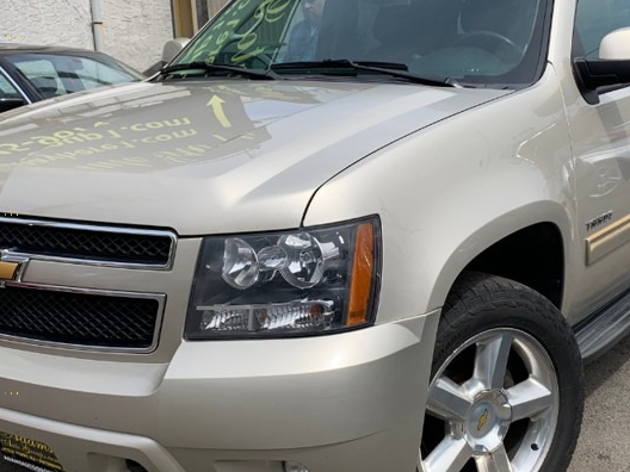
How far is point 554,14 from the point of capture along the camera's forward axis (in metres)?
3.18

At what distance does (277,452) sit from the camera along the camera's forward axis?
2.20 meters

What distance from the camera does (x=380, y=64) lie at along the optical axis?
330 cm

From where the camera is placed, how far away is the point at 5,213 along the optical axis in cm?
246

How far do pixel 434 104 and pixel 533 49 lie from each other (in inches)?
21.6

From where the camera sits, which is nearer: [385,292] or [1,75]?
[385,292]

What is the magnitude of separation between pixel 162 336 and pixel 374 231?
0.57 metres

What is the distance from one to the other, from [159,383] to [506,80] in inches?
60.7

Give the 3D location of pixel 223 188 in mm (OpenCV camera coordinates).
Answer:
(-219, -114, 2255)

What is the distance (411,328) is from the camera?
226 cm

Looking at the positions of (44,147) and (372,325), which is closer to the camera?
(372,325)

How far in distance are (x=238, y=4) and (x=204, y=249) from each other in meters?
2.30

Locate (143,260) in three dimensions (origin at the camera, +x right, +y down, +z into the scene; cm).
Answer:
(-42, 6, 228)

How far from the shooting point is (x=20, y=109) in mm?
3585

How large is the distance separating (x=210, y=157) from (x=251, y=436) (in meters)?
0.73

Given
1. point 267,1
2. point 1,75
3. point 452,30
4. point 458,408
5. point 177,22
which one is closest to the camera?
point 458,408

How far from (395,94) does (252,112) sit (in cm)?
45

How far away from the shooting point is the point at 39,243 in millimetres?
2426

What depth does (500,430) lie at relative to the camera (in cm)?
276

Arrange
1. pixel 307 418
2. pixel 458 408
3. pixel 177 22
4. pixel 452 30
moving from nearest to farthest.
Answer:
pixel 307 418, pixel 458 408, pixel 452 30, pixel 177 22

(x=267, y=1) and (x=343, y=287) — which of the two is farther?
(x=267, y=1)

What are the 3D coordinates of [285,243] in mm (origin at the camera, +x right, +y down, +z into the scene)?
(-68, 19, 2205)

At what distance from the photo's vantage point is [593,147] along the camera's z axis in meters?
3.14
